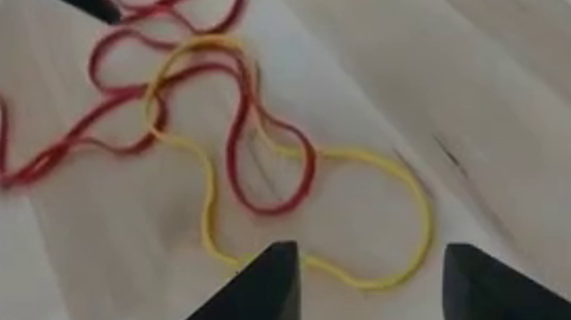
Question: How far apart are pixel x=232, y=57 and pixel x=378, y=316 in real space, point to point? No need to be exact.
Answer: It's about 13 centimeters.

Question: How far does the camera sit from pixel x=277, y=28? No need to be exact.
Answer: Around 27 centimeters.

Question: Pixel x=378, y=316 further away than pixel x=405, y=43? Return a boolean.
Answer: false

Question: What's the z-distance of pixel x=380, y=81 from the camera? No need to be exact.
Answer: The depth is 24 centimeters.

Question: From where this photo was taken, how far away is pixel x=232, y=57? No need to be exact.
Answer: About 28 centimeters.

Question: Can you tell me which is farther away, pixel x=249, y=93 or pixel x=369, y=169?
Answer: Probably pixel x=249, y=93.

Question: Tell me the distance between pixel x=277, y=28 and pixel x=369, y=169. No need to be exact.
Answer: That's roughly 8 centimeters.

